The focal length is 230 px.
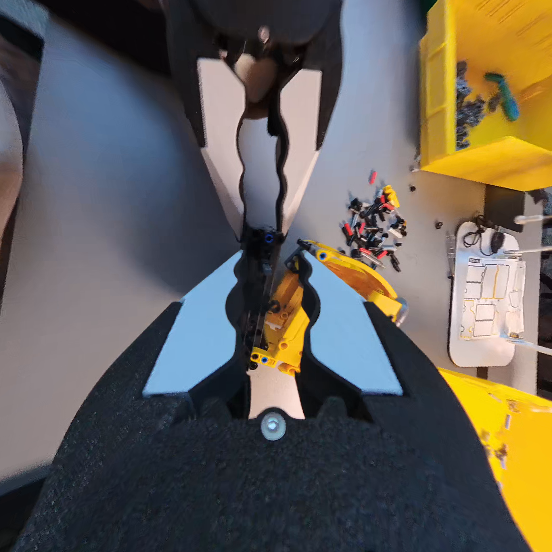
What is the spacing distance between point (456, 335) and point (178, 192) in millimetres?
426

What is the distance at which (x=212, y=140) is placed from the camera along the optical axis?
0.447ft

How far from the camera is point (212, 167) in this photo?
0.144 m

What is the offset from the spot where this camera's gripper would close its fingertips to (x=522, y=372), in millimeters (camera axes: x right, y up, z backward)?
(446, -189, -266)

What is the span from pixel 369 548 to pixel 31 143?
0.296 m

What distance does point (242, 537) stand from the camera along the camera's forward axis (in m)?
0.038

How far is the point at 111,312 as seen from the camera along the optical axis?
20.2 centimetres

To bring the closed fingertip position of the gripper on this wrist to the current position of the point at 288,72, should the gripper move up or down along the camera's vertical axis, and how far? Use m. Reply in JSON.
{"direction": "up", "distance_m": 0.112}

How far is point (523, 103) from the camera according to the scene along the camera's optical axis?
1.393ft

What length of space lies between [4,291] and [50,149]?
0.118m

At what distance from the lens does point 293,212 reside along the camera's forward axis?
171 millimetres

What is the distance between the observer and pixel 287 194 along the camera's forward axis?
158 millimetres

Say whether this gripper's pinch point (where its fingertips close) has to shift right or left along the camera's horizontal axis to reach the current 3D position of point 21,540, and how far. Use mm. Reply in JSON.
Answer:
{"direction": "left", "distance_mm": 44}

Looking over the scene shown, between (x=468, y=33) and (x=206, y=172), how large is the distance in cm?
42.7

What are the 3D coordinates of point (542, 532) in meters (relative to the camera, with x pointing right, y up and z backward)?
(0.378, -0.365, -0.329)

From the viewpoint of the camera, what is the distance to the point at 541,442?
1.174 ft

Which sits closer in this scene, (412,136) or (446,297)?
(412,136)

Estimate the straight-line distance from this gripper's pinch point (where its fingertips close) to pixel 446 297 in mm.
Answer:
332

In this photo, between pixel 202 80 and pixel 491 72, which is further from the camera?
pixel 491 72

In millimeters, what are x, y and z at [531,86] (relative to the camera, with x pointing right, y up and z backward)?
(455, 338, -412)

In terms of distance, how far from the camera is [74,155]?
19.4 cm

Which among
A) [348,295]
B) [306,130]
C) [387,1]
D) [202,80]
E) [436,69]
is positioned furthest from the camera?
[387,1]

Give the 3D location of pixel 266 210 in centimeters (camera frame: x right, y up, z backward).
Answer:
(-1.1, 7.2, -25.4)

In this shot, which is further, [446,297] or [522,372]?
[522,372]

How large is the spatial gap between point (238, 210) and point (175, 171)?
0.112 meters

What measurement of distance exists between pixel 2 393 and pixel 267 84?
0.300 meters

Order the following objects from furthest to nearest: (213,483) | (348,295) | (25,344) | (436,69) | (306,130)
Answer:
(436,69), (25,344), (306,130), (348,295), (213,483)
